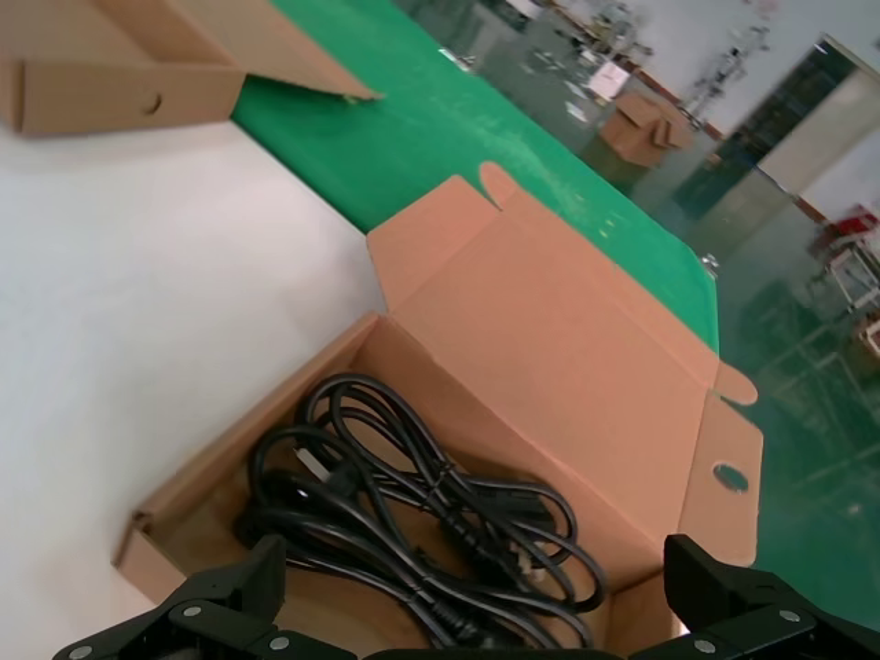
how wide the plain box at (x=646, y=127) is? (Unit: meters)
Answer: 0.437m.
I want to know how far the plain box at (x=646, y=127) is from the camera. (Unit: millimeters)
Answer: 3288mm.
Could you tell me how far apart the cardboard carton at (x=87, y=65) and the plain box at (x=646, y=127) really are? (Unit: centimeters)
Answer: 348.2cm.
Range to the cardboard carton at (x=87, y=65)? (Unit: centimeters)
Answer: 33.1cm.
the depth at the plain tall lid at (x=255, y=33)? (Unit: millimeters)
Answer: 554mm.
